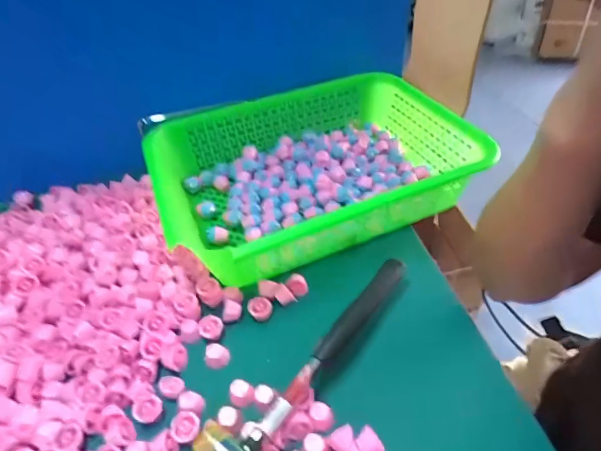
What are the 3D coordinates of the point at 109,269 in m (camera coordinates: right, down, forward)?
(-0.184, 0.043, 0.393)

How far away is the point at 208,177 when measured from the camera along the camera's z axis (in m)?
0.53

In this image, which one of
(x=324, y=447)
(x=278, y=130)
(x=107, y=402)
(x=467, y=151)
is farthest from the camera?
(x=278, y=130)

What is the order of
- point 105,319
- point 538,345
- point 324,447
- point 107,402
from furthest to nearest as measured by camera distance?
1. point 538,345
2. point 105,319
3. point 107,402
4. point 324,447

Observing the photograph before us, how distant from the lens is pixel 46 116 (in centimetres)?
70.5

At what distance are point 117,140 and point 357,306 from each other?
0.58 m

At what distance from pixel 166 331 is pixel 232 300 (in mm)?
65

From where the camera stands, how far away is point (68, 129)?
71.8 cm

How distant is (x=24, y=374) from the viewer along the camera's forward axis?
1.123ft

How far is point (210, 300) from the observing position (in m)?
0.39

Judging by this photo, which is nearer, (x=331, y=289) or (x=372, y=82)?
(x=331, y=289)

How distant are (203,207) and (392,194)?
0.766ft

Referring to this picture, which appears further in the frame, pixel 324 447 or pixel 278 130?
pixel 278 130

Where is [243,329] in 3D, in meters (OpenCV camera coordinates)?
(-0.053, 0.099, 0.382)

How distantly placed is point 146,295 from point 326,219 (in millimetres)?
189

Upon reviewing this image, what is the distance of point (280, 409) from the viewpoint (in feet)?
0.97

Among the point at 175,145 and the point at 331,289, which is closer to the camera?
the point at 331,289

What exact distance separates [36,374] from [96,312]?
6.4cm

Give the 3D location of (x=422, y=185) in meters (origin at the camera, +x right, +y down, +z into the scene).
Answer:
(0.122, -0.040, 0.390)

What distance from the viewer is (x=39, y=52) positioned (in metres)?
0.60

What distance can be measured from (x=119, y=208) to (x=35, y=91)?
37.0 centimetres

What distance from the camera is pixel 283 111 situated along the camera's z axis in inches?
21.84

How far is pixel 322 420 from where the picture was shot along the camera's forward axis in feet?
1.00
